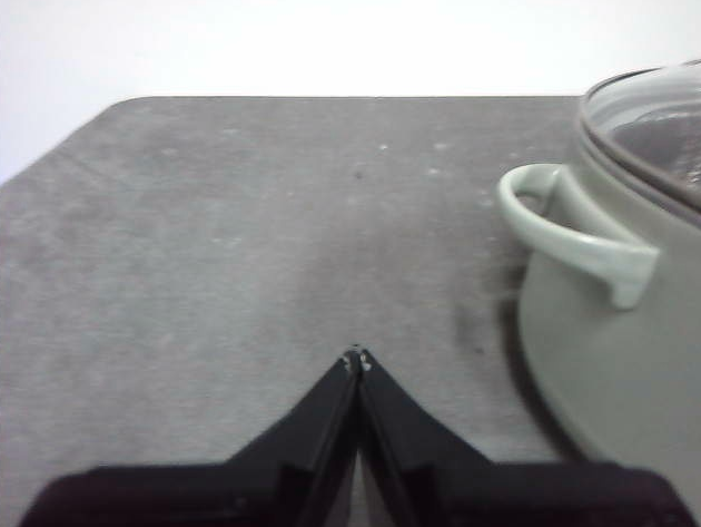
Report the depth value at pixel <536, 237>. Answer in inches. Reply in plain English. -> It's roughly 7.2 in from the lens.
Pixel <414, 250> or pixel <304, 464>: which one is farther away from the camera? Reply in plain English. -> Pixel <414, 250> lies farther out.
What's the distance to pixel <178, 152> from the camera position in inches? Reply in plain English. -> The camera is 22.0 in from pixel <178, 152>.
